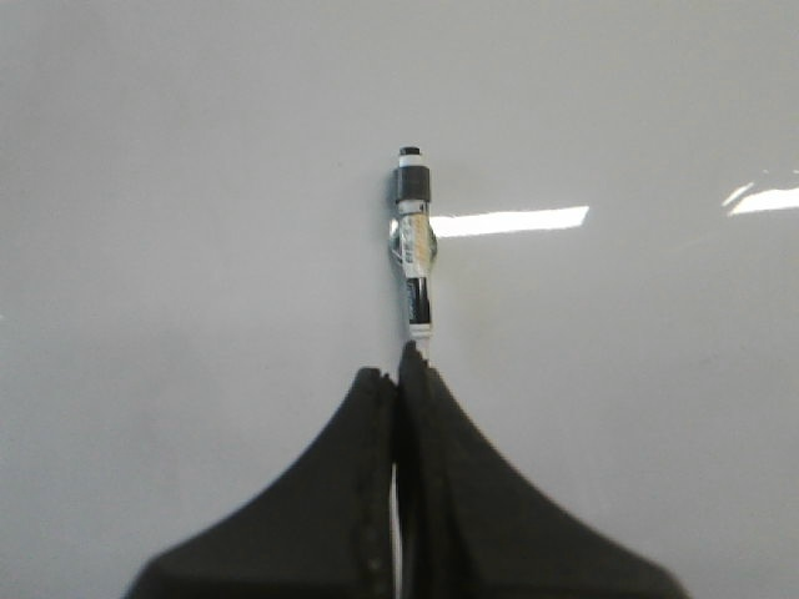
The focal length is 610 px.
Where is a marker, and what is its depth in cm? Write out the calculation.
Location: (412, 240)
Edge pixels: (393, 252), (435, 252)
Apparent size = 435 - 393 = 42 px
Real size: about 2.6 cm
Depth = focal length * real size / apparent size = 610 * 2.6 / 42 = 37.8 cm
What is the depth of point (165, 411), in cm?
38.9
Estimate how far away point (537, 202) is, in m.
0.405
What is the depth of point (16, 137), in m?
0.381
